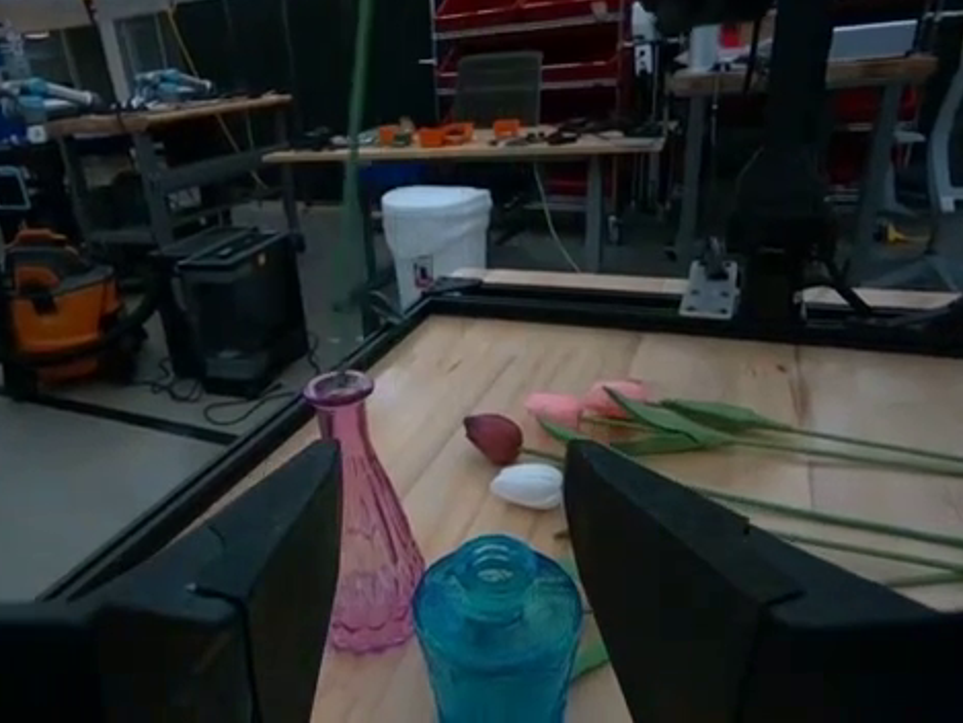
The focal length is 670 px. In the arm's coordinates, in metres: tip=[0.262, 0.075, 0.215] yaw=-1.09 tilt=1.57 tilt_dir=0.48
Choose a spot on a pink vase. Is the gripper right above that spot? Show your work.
Pink vase: at (380, 572)
Where the gripper would land: below the picture
Offset right in the picture ≈ -0.031 m
Offset up in the picture ≈ 0.194 m
Picture right, in the arm's axes = (cos(yaw), sin(yaw)) = (cos(-1.09), sin(-1.09)) = (0.462, -0.887)
Picture up, in the arm's axes = (-sin(yaw), cos(yaw)) = (0.887, 0.462)
Move = offset right × picture right + offset up × picture up = -0.031 × (0.462, -0.887) + 0.194 × (0.887, 0.462) = (0.158, 0.117) m
Goal = tip + move = (0.262, 0.075) + (0.158, 0.117) = (0.420, 0.192) m
Length of the move = √(0.158² + 0.117²) = 0.197 m
Lined up (within 0.02 m)? 0.197 ≥ 0.02, so no
